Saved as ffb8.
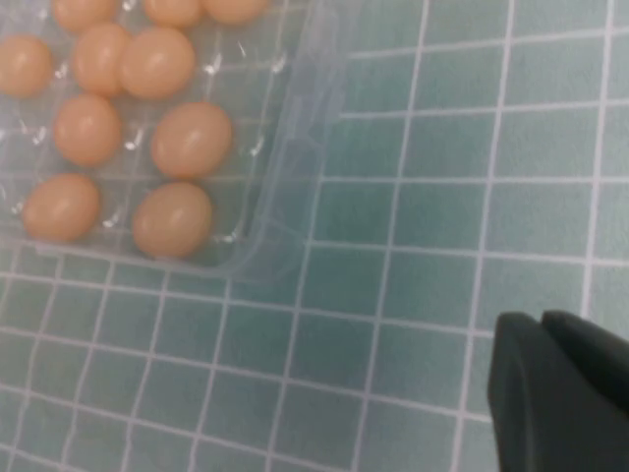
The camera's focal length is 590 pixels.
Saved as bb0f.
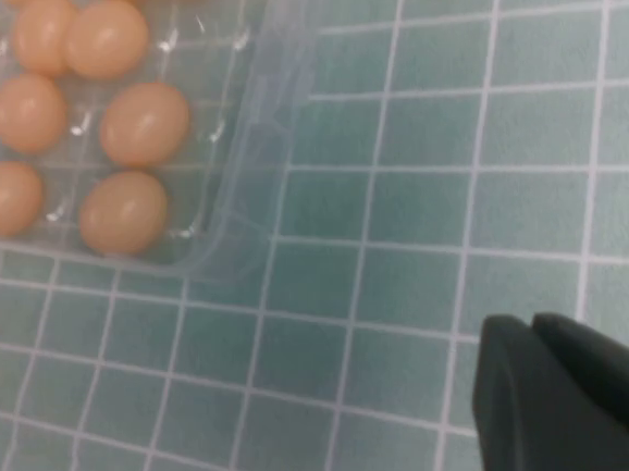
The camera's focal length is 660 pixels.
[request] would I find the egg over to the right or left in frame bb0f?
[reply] left
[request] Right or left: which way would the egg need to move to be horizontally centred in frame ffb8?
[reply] right
